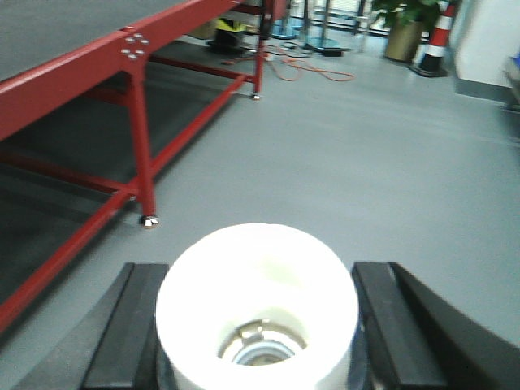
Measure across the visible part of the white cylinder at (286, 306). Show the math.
Actual span: about 5.1 cm
Opposite edges: (157, 306), (357, 306)
Span in the image = 357 - 157 = 200 px
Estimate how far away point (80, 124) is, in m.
2.299
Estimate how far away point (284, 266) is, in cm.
12.0
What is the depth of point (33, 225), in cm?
161.9
